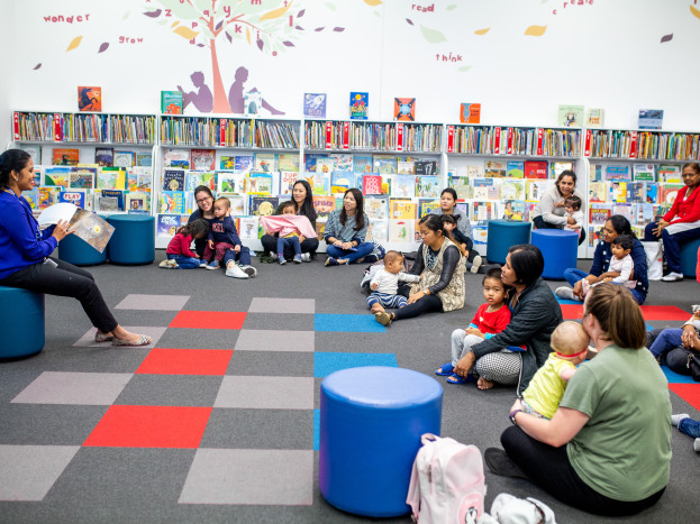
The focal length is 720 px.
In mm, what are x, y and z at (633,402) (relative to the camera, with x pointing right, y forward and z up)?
(1007, 2557, -500)

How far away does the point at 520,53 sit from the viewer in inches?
348

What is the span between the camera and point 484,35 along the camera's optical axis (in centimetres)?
881

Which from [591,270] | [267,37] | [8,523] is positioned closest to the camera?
[8,523]

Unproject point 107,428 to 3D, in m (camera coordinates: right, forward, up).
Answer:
(-1.16, 3.43, -0.79)

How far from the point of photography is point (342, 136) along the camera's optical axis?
8.70m

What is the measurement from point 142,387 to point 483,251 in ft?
18.6

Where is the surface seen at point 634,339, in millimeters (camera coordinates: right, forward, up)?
(1017, 2571, -277)

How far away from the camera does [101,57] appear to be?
28.3 ft

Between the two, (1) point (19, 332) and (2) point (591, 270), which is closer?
(1) point (19, 332)

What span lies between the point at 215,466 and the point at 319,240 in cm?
585

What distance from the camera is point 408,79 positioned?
881 cm

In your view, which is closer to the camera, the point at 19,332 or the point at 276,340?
the point at 19,332

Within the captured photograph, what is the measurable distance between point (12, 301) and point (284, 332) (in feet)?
6.06

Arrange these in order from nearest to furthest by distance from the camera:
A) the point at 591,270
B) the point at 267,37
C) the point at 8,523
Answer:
the point at 8,523 → the point at 591,270 → the point at 267,37

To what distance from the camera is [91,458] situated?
309 cm

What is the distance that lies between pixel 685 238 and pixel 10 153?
6.85 meters

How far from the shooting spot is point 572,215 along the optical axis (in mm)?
8119

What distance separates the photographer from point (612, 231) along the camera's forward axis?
20.7 ft

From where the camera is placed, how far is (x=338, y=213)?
842cm

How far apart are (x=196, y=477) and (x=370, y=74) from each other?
6.70 metres

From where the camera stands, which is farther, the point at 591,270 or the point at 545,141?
the point at 545,141

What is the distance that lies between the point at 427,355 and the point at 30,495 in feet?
8.81
